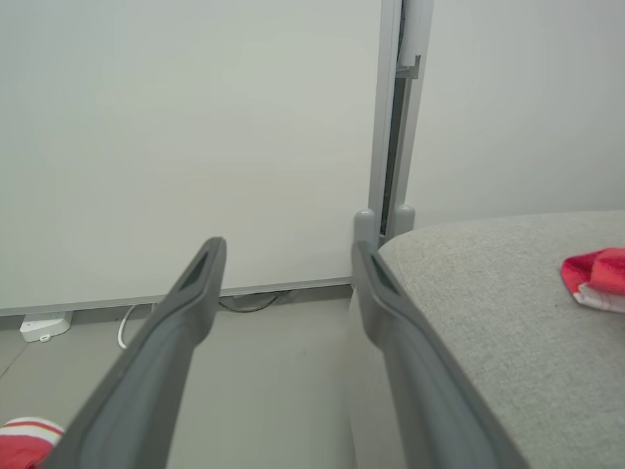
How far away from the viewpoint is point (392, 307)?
0.080 meters

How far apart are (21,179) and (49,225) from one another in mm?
89

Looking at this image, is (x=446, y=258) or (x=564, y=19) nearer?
(x=446, y=258)

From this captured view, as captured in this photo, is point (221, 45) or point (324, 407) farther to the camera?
point (324, 407)

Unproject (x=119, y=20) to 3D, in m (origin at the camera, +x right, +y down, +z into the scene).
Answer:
(-0.262, -0.292, 0.405)

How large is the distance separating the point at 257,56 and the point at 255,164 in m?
0.163

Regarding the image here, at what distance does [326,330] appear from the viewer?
672mm

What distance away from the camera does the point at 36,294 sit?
0.603 meters

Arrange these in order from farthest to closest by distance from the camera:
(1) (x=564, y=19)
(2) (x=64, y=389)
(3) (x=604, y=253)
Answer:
1. (2) (x=64, y=389)
2. (1) (x=564, y=19)
3. (3) (x=604, y=253)

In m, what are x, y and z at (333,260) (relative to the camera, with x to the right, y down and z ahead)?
(0.041, 0.055, 0.667)

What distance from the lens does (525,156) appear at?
604 mm

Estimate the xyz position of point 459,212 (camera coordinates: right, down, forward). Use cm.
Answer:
(29.1, -4.5, 65.2)

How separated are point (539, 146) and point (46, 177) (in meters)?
0.868

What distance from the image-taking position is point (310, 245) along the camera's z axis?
638 mm

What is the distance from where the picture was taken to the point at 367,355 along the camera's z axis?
0.303m

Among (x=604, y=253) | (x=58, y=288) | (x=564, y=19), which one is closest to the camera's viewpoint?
(x=604, y=253)

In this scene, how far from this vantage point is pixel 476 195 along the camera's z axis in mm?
635

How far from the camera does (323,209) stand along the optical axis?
1.972ft

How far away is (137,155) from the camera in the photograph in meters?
0.499

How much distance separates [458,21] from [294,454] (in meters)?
0.684

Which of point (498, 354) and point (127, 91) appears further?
point (127, 91)

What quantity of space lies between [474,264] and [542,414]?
0.435ft

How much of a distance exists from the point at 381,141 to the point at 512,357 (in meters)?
0.422
